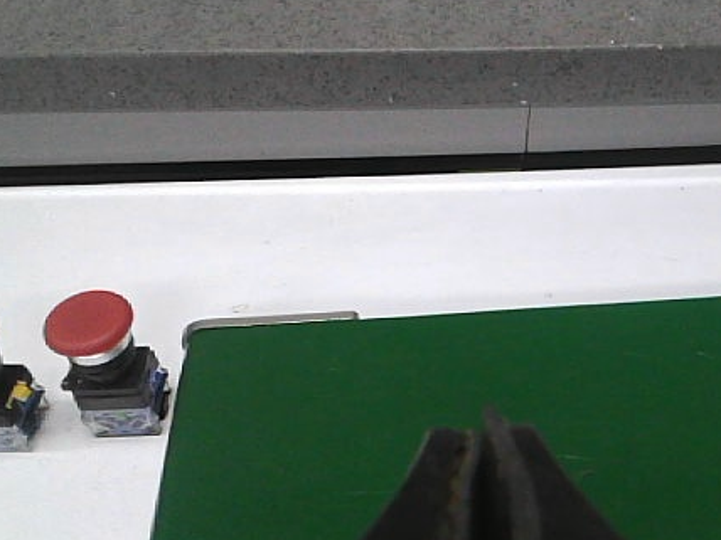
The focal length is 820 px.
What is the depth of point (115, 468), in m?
0.405
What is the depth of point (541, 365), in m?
0.370
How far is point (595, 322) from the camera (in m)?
0.388
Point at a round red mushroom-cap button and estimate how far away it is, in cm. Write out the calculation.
Location: (88, 322)
Edge pixels: (46, 323), (130, 323)
Apparent size = 130 − 46 = 84 px
True size ≈ 3.6 cm
Distance from the camera = focal length × true size ÷ apparent size = 820 × 3.6 ÷ 84 = 35.1 cm
